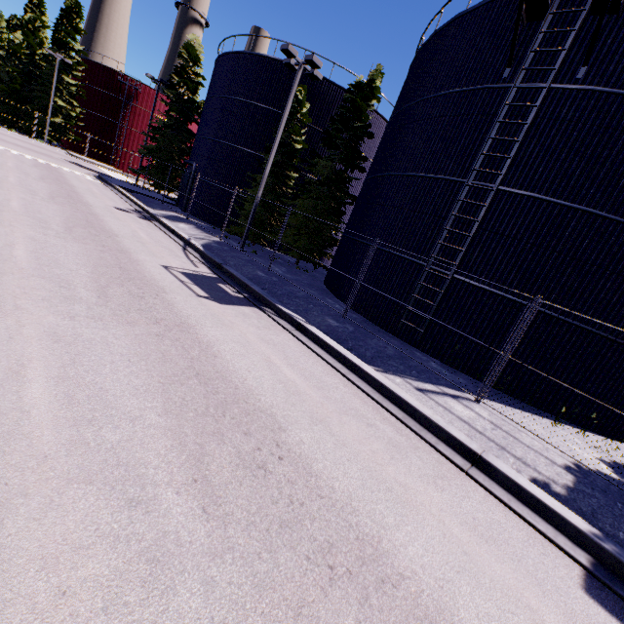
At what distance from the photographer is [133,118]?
44.3 meters

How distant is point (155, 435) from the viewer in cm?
351

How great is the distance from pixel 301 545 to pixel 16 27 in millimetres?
63343

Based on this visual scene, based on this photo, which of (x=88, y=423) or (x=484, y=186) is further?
(x=484, y=186)

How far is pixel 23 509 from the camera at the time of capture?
93.7 inches

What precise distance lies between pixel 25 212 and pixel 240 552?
38.7 ft

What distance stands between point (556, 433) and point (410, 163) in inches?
419

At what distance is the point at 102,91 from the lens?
140 ft

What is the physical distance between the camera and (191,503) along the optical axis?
115 inches

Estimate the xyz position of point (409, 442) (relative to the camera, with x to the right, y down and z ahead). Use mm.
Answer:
(1713, 2275, 5453)

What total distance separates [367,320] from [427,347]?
272 centimetres

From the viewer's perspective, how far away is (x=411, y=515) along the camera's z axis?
3.85 meters

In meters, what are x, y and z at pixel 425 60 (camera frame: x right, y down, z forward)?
(4.97, -10.98, 13.64)

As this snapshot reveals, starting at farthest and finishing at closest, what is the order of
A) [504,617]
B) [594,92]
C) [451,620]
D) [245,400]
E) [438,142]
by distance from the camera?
[438,142] > [594,92] > [245,400] > [504,617] > [451,620]

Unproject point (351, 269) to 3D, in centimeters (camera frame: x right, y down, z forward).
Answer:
(186, -200, 1473)

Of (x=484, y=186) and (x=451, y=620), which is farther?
(x=484, y=186)

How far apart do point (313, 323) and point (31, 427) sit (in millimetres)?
7959

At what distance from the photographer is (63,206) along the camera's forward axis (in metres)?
12.1

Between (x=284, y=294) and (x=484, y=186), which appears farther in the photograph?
(x=284, y=294)

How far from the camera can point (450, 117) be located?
11.6 metres

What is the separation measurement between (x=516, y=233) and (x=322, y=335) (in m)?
7.20

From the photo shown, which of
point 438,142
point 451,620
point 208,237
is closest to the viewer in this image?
point 451,620

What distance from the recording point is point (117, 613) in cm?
204
